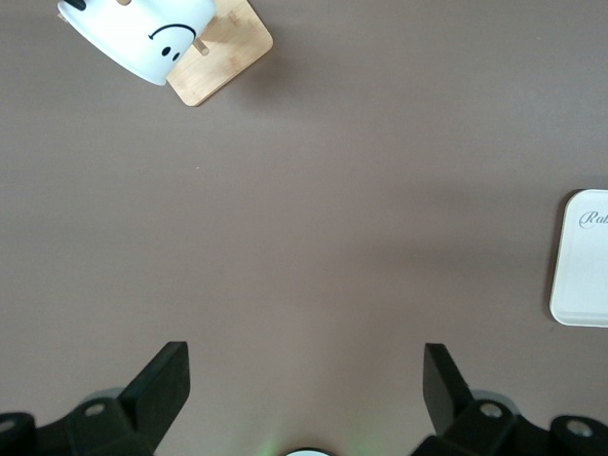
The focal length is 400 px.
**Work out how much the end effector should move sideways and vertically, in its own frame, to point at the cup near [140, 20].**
Left: 138 millimetres / up: 198 millimetres.

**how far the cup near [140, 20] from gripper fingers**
Approximately 288 millimetres.

